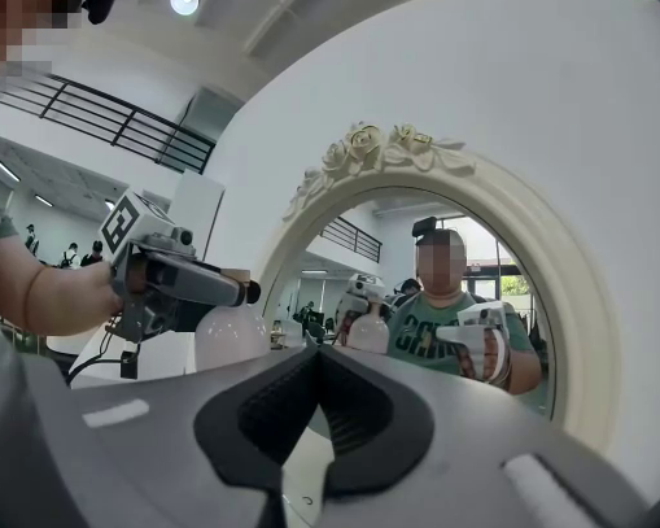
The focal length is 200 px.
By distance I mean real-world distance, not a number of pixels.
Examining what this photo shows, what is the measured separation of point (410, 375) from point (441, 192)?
0.629ft

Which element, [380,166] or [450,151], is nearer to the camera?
[450,151]

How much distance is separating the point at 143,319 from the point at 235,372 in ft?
0.566

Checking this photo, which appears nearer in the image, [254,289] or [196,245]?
[254,289]

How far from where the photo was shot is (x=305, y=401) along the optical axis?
93mm

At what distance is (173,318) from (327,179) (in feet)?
0.919

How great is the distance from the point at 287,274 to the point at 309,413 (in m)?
0.310

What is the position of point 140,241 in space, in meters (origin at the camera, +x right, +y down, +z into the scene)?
(-0.192, -0.019, 0.150)

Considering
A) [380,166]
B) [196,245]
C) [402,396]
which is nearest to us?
[402,396]

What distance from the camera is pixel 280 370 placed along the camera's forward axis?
0.264 ft

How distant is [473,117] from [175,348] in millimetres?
1318

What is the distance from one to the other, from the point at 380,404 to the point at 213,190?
4.145 ft

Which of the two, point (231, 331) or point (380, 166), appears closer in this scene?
point (231, 331)

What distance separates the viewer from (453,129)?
6.81 inches

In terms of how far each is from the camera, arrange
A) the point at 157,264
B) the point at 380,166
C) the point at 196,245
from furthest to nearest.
1. the point at 196,245
2. the point at 380,166
3. the point at 157,264

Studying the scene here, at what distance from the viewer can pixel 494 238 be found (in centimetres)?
16.1

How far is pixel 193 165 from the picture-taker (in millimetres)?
2813

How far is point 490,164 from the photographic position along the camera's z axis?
0.455ft

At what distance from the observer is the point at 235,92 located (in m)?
2.981

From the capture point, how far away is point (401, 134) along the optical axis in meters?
0.190

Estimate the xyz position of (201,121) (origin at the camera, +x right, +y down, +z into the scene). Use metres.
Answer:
(-2.624, -2.904, 2.955)

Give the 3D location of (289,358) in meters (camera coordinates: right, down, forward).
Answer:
(-0.020, 0.048, 0.093)

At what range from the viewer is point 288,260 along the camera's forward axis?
0.376 metres
